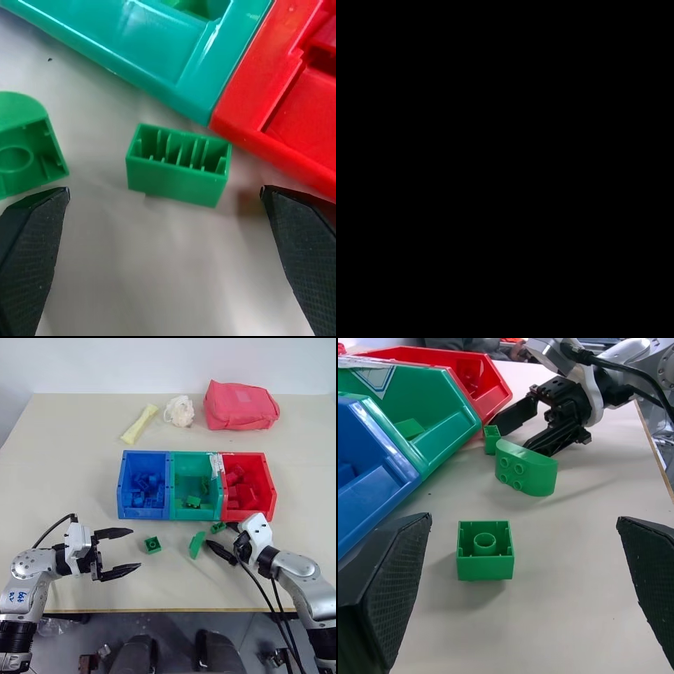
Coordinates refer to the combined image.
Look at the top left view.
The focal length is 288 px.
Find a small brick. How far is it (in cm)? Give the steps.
Location: (178, 165)
Edges: (127, 154), (228, 175)
Apparent size = √((228 - 127)² + (175 - 154)²) = 103 px
Real size ≈ 3.1 cm
Depth = focal length · real size / apparent size = 288 · 3.1 / 103 = 8.7 cm
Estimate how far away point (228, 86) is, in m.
0.083
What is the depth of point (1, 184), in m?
0.097
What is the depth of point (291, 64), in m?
0.076
